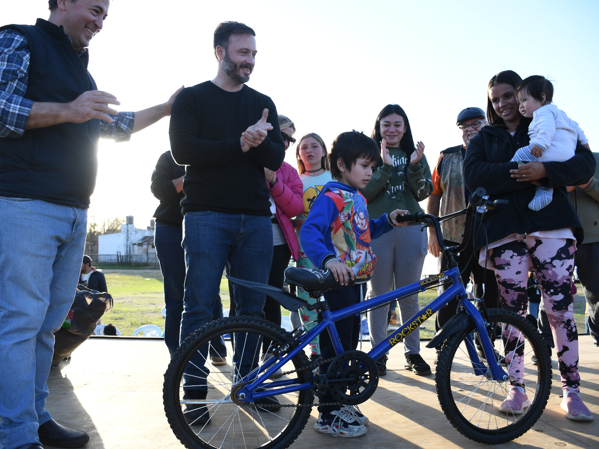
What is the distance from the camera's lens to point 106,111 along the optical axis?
1.84m

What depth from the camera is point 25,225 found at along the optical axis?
5.66ft

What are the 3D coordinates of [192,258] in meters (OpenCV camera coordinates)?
(-0.55, 0.18, 2.25)

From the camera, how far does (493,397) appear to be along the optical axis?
248 centimetres

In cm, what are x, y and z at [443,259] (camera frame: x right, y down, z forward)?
(107, 26, 331)

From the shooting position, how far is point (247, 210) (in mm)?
2333

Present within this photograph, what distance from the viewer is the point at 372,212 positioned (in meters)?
3.39

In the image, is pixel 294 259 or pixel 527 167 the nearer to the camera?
pixel 527 167

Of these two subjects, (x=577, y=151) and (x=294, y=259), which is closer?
(x=577, y=151)

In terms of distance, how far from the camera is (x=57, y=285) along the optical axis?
1983 millimetres

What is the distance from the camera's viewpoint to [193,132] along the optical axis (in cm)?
232

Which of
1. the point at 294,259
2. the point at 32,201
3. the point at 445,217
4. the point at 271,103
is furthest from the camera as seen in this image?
the point at 294,259

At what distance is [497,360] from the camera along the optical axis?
2249 millimetres

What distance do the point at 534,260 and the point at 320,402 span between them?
141cm

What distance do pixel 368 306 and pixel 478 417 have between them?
2.80 feet

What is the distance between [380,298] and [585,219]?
7.86ft

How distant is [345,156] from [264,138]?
452 millimetres

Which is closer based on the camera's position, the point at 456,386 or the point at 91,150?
the point at 91,150

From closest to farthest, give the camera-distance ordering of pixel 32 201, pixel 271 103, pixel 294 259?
pixel 32 201, pixel 271 103, pixel 294 259

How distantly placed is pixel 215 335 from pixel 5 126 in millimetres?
1160

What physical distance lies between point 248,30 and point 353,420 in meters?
2.09

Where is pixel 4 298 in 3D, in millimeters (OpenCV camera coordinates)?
(-1143, 289, 1691)

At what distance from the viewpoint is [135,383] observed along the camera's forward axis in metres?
2.95
